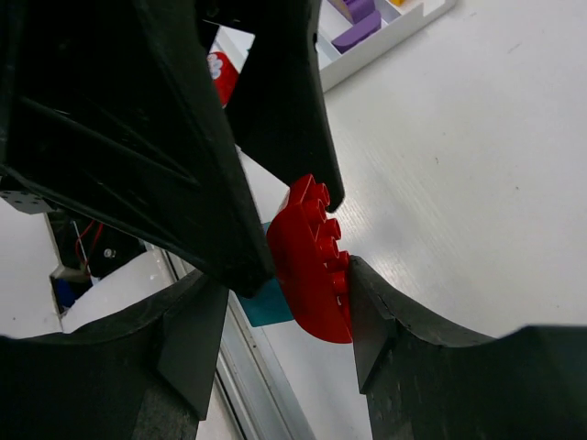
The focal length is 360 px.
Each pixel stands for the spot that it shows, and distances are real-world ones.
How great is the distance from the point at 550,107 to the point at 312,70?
31.3 centimetres

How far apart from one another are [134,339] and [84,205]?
51 mm

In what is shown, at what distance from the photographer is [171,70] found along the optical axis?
0.083m

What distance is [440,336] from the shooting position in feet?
0.221

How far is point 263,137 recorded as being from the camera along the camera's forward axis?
0.176 meters

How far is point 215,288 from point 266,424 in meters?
0.272

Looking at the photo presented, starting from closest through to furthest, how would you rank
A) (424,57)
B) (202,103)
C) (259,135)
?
(202,103), (259,135), (424,57)

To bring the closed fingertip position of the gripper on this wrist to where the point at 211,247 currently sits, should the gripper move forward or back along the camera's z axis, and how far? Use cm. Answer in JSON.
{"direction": "back", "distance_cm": 4.5}

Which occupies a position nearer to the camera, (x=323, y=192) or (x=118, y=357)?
(x=118, y=357)

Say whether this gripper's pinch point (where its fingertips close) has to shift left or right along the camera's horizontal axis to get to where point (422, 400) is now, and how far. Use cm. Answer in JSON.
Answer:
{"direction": "right", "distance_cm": 2.7}

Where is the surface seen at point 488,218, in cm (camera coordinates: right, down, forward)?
(17.5, 0.1, 33.5)

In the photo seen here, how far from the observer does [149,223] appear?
107 millimetres

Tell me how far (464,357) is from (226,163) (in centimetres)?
7.1

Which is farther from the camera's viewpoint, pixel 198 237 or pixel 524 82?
pixel 524 82

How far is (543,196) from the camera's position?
12.96 inches

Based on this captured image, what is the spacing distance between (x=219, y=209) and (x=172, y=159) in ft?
0.060

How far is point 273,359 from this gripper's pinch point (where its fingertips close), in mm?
232

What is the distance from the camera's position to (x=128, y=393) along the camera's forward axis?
6.5cm

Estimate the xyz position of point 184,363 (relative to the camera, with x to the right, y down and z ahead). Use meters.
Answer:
(-0.031, 0.039, 0.094)

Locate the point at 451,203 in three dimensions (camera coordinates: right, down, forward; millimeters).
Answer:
(146, -14, 348)

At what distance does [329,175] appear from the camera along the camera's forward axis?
16.9 centimetres

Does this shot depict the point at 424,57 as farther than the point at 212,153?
Yes

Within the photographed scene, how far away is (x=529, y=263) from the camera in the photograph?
315 mm

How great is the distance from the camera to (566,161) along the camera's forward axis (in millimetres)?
333

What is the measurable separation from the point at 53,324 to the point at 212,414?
0.232 m

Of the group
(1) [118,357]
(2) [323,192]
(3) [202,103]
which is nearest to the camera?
(1) [118,357]

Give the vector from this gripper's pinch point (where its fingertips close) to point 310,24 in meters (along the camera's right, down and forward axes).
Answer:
(0.010, -0.104, 0.007)
